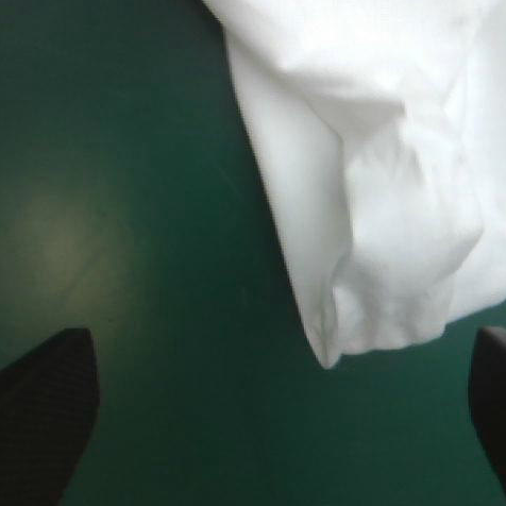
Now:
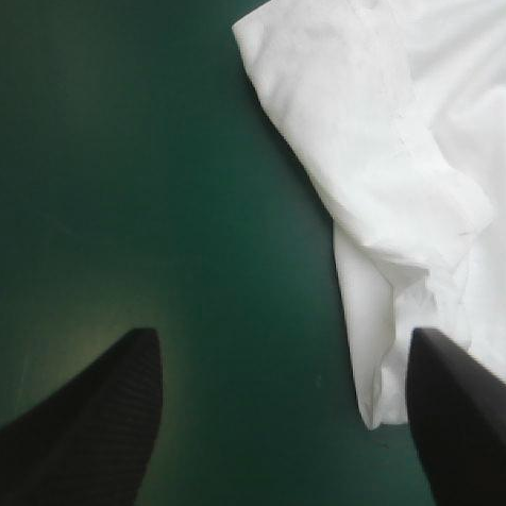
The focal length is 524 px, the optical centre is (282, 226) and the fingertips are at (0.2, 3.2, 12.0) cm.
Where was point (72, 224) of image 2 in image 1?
out of view
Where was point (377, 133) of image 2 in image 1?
out of view
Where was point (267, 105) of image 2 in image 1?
out of view
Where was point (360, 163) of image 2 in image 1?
out of view
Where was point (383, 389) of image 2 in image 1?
[339, 319]
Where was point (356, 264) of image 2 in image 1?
[273, 102]
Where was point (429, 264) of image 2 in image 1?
[404, 92]
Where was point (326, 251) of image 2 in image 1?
[221, 84]
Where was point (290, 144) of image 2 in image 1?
out of view
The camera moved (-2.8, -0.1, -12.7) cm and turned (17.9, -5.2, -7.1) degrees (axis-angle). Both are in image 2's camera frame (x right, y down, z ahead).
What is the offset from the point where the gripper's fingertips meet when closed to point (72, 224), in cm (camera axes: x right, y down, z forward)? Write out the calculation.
Match in image 1: out of view, so can't triangulate
Depth by eye ≈ 34.6 cm
Right of the camera ≈ -13.7 cm
Down from the camera ≈ -0.1 cm
From the fingertips = (right, down, depth) − fingertips = (-13.7, -0.1, 34.6) − (0.2, 3.2, 12.0) = (-13.9, -3.3, 22.6) cm
Would closing now pinch that exact spot? no
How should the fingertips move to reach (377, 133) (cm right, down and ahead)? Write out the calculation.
Match in image 1: out of view, so can't triangulate
Depth by eye ≈ 32.0 cm
Right of the camera = (x − centre x) × depth / focal length = (377 − 282) × 32.0 / 524 = 5.8 cm
Down from the camera = (y − centre y) × depth / focal length = (133 − 226) × 32.0 / 524 = -5.7 cm
From the fingertips = (right, down, depth) − fingertips = (5.8, -5.7, 32.0) − (0.2, 3.2, 12.0) = (5.6, -8.9, 20.0) cm
Would closing now pinch that exact spot? no
